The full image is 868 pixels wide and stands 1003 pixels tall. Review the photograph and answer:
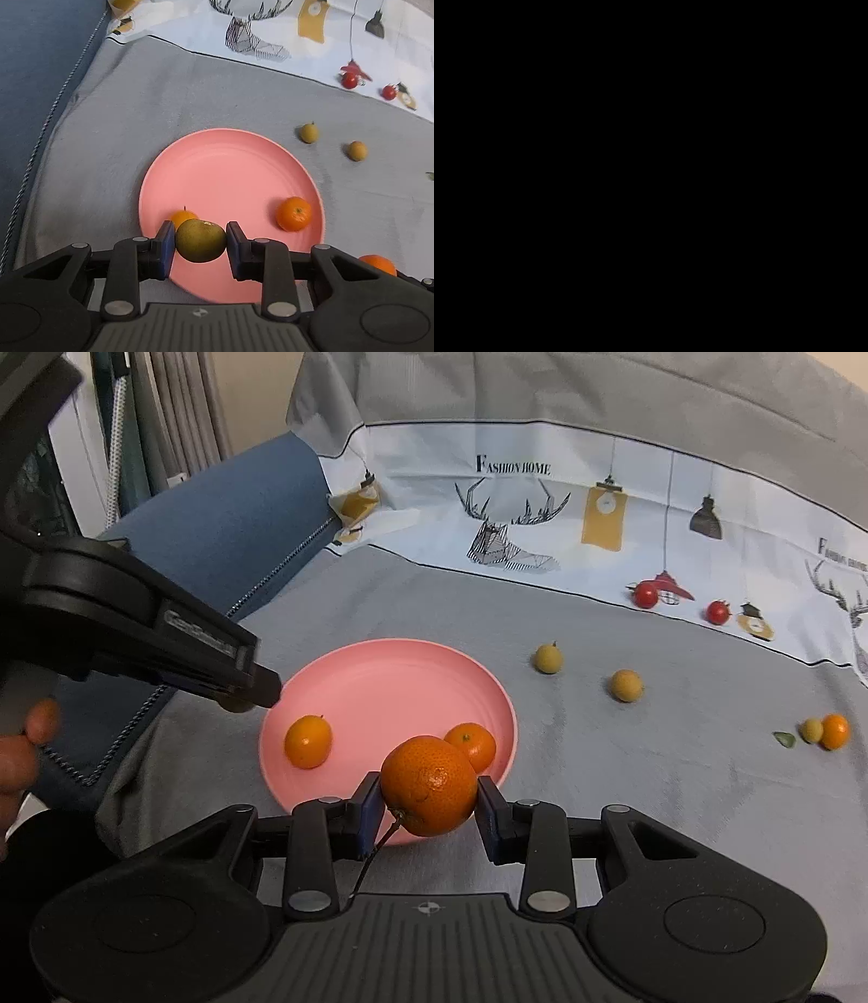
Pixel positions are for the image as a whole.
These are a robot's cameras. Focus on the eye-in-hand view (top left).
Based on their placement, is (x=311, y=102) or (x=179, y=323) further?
(x=311, y=102)

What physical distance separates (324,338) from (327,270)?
33mm

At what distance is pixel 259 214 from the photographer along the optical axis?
30.3cm

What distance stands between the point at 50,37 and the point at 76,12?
0.08m

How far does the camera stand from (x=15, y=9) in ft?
0.68

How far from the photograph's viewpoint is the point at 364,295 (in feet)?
0.20

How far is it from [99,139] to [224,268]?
200mm

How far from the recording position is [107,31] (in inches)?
16.47

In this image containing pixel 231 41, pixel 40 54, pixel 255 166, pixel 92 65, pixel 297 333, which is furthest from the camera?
pixel 231 41

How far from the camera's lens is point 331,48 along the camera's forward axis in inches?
19.88

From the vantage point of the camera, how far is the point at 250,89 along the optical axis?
41.0cm

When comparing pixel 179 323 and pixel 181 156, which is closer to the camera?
pixel 179 323

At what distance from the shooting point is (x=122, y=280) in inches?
2.88

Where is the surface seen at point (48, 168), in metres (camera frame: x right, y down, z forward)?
(-0.178, -0.006, 0.257)

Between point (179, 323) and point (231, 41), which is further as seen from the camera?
point (231, 41)

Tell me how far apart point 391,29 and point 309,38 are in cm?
23.8

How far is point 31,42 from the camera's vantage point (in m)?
0.22

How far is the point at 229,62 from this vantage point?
0.43 m

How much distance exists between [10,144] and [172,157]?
172 millimetres

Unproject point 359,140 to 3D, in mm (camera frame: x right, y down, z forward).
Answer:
(229, -54, 402)

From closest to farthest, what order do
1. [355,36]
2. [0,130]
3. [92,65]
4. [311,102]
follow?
[0,130] → [92,65] → [311,102] → [355,36]

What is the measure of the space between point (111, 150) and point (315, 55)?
422 mm

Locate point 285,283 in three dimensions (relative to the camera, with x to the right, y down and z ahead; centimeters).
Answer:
(2.0, 3.1, 7.4)
